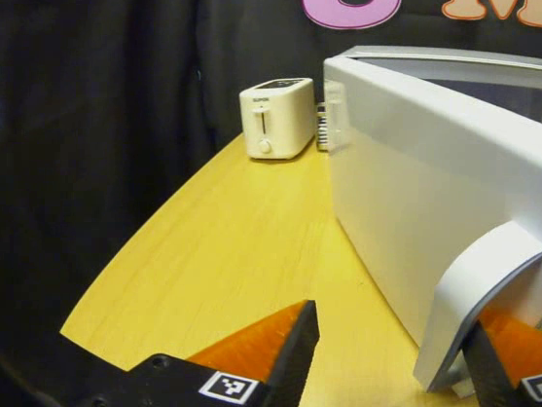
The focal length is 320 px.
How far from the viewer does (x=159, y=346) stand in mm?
286

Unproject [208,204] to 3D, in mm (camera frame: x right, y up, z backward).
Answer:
(-109, -5, -533)

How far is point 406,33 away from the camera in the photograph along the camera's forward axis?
1.969 feet

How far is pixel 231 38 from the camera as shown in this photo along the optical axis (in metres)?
0.777

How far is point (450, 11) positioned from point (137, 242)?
0.842 m

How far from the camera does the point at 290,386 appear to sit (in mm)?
98

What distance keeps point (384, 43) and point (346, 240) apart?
1.923 feet

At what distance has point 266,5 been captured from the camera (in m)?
0.694

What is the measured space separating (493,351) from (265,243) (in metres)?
0.348

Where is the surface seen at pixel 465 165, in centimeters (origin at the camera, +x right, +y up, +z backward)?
(8.7, 1.9, -11.9)

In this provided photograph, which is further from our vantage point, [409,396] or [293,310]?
[409,396]

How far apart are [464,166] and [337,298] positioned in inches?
9.32

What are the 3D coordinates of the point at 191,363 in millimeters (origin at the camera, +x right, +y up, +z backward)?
(-34, -62, -93)

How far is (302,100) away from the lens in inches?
25.33

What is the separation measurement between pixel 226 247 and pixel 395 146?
0.978ft

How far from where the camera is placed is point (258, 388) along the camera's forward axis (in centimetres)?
8.1

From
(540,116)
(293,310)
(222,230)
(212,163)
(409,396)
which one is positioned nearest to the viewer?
(293,310)

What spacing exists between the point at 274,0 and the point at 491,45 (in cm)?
59.2

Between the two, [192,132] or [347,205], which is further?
[192,132]

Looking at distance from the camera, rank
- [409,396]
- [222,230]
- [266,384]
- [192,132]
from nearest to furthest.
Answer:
[266,384], [409,396], [222,230], [192,132]

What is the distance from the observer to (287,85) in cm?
65.8

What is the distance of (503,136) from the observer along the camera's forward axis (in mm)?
93

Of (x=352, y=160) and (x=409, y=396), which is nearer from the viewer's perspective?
(x=409, y=396)
